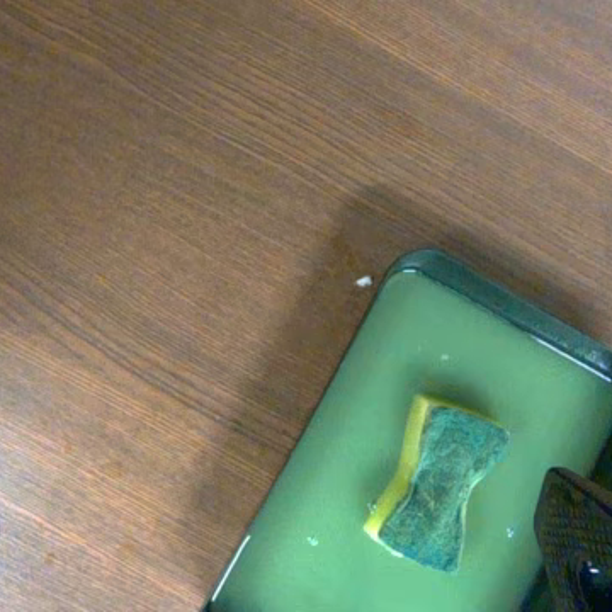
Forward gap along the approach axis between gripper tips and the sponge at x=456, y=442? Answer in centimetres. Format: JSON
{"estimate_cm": 18.6}
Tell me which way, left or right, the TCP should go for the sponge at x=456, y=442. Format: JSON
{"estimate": "right"}
